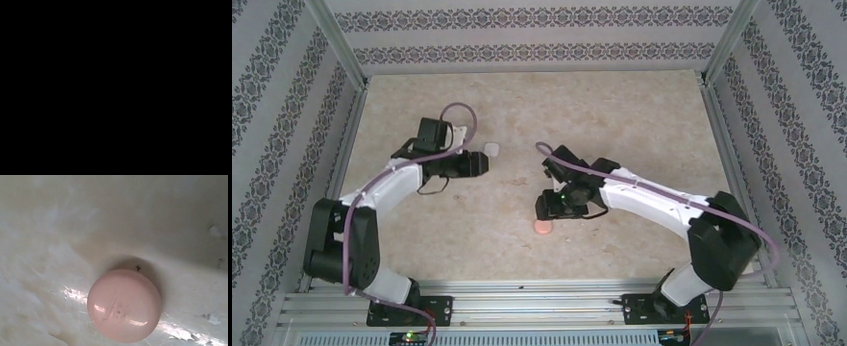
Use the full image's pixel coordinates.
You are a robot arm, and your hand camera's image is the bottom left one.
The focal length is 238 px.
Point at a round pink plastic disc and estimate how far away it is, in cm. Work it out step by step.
Location: (124, 305)
Edge pixels: (101, 276), (149, 335)
Apparent size = √((149 − 101)² + (335 − 276)²) = 76 px
True size ≈ 4.8 cm
Depth = focal length × true size / apparent size = 238 × 4.8 / 76 = 15.0 cm
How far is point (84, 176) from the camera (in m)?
0.15
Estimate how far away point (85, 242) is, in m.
0.17
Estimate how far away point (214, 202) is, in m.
0.13
